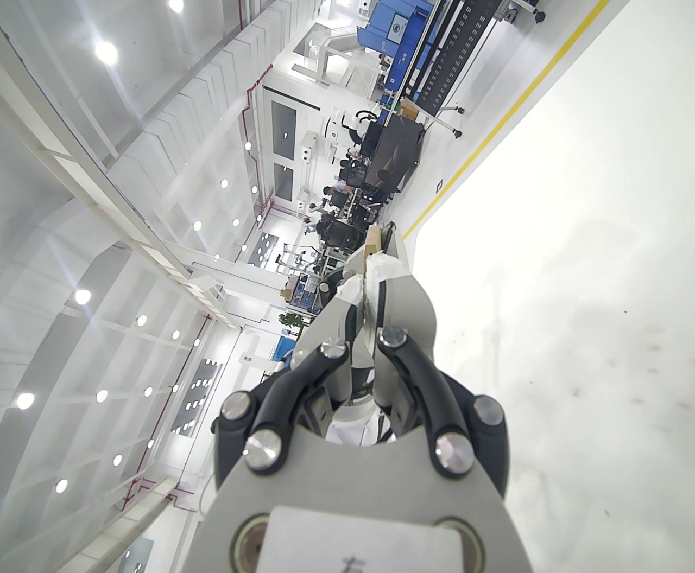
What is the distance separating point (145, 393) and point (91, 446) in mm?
1187

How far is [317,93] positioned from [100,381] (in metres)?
6.122

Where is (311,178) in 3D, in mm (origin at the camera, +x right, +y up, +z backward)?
(-890, 2229, -6116)

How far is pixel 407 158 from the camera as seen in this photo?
3.834m

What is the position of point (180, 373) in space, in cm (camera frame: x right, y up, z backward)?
(-373.6, -223.2, -555.8)

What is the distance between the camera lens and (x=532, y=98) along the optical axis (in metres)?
1.576

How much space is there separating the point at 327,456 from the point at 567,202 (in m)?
0.369

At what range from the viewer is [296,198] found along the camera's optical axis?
641.8cm

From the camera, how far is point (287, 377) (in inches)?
2.99

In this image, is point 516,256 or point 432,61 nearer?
point 516,256

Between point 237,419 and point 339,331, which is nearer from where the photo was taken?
point 237,419

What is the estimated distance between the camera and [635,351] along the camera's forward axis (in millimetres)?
186

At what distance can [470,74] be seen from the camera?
2.812 metres

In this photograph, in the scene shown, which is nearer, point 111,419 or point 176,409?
point 111,419

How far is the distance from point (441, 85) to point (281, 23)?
143.51 inches

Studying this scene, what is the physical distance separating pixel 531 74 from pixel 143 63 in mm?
3852

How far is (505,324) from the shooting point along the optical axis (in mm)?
330

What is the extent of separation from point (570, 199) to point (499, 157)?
0.685 feet

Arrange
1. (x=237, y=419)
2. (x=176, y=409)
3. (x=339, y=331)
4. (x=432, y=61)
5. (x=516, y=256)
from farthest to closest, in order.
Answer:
(x=176, y=409), (x=432, y=61), (x=516, y=256), (x=339, y=331), (x=237, y=419)

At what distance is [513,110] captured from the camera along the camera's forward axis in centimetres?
174.7

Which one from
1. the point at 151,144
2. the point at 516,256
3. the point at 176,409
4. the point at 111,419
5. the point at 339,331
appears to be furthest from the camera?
the point at 176,409

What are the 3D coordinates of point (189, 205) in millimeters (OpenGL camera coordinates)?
(-2706, 1128, -4296)

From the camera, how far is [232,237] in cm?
602.1
